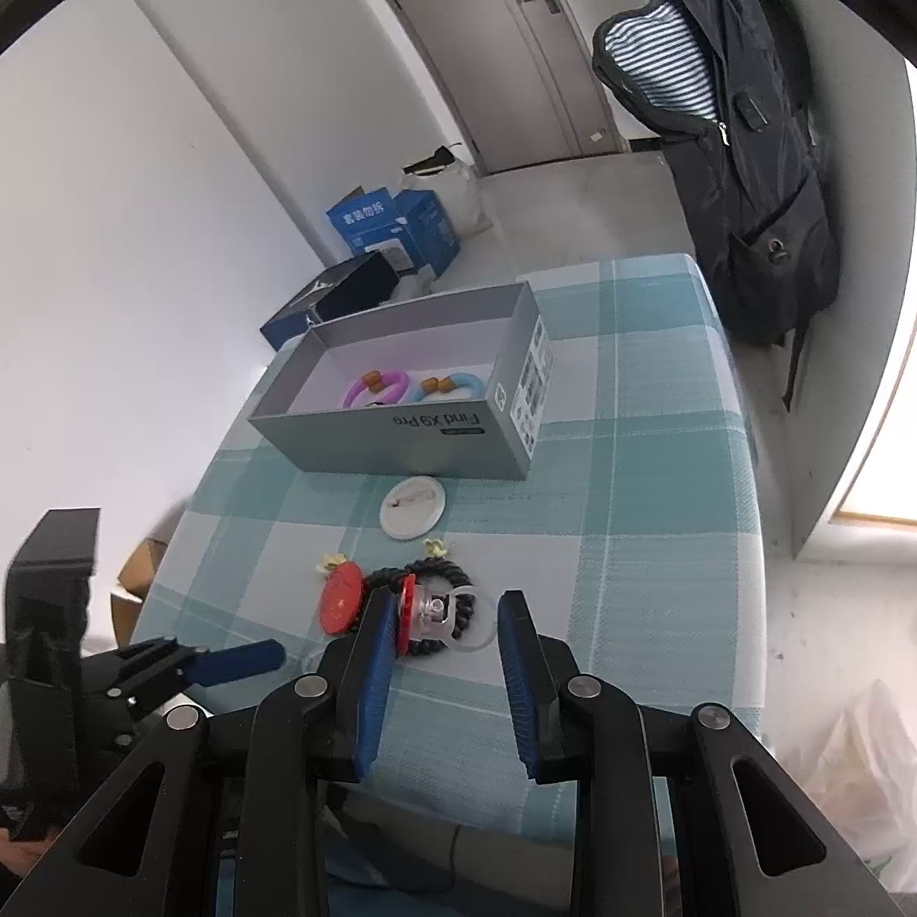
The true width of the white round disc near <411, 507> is 4.2 centimeters.
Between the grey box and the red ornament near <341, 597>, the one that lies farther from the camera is the grey box.
